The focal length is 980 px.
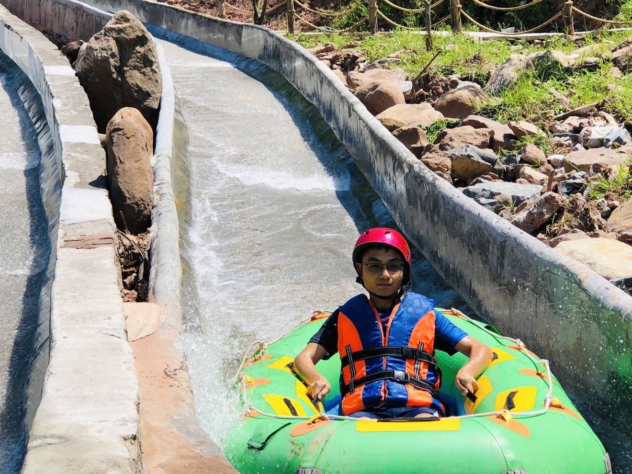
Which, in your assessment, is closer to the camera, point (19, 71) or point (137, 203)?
point (137, 203)

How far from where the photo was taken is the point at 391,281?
4.47 metres

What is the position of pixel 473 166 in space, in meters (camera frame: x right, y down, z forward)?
(1.33, -0.59, 8.34)

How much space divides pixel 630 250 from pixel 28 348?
3524 mm

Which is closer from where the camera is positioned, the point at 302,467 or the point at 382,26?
the point at 302,467

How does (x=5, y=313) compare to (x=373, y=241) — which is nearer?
(x=373, y=241)

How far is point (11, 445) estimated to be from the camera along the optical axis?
156 inches

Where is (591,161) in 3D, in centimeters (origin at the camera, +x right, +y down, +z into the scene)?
(219, -60, 789)

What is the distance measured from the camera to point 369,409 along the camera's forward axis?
168 inches

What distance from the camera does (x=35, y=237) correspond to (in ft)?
21.5

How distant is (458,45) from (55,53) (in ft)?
17.7

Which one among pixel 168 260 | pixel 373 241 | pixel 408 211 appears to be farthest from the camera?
pixel 408 211

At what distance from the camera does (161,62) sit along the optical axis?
12.7 metres

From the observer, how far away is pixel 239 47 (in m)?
15.4

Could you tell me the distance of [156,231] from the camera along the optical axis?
694 centimetres

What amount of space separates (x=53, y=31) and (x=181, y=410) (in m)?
13.6

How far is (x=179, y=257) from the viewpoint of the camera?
22.7ft

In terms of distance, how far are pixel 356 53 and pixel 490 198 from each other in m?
7.05

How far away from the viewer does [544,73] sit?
10.6 m

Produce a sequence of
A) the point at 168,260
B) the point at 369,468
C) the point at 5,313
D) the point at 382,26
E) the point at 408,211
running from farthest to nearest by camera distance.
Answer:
the point at 382,26 > the point at 408,211 > the point at 168,260 > the point at 5,313 > the point at 369,468

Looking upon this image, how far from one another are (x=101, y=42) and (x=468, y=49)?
5230 millimetres

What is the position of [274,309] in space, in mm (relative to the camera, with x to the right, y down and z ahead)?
(-284, 490, 6612)

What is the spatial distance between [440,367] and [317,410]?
80 centimetres
